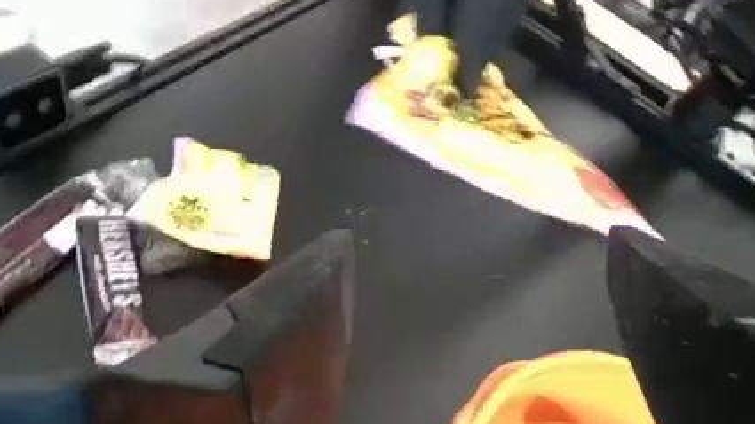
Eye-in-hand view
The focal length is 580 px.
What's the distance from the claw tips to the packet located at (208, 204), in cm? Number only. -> 26.3
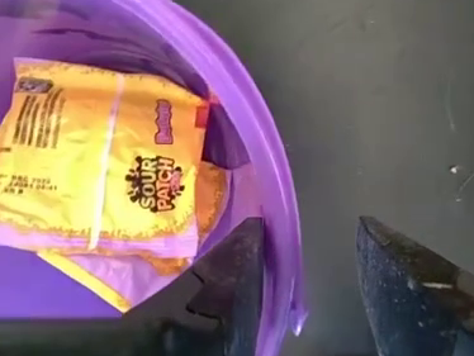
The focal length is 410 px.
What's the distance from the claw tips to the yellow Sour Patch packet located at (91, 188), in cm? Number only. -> 6.4
